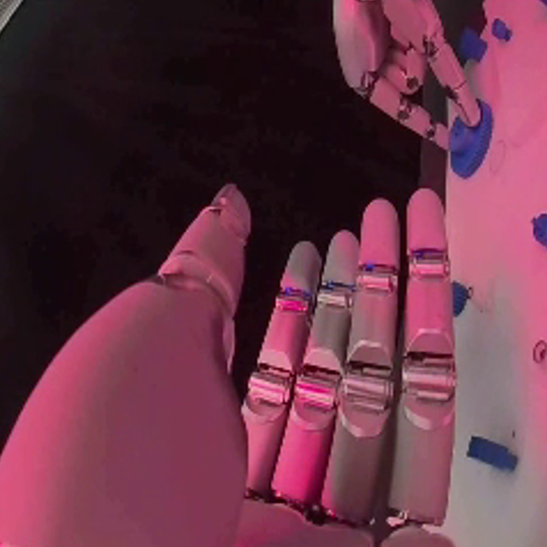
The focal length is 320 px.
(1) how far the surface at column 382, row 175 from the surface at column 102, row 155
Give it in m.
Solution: roughly 0.602 meters
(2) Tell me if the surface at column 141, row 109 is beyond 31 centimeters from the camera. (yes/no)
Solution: Yes
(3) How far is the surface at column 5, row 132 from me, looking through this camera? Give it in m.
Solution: Around 0.663 meters.
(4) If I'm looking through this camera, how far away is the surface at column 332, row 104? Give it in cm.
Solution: Maybe 64.9 centimeters.
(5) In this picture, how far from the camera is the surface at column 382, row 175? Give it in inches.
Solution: It's about 24.2 inches away.
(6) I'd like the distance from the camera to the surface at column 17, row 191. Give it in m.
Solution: I'd estimate 0.603 meters.
